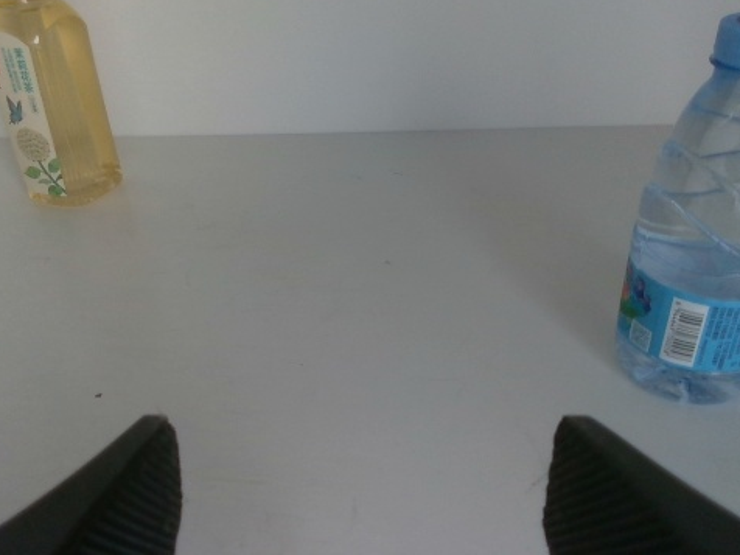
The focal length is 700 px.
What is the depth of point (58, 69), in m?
0.48
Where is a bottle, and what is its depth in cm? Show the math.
Location: (33, 28)
Opposite edges: (1, 108), (98, 85)
Size in pixels = √((98 − 1)² + (108 − 85)²) = 100 px
True size ≈ 6.8 cm
Depth = focal length × true size ÷ size in pixels = 700 × 6.8 ÷ 100 = 47.6 cm
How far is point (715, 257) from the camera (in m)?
0.28
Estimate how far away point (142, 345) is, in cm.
38.7
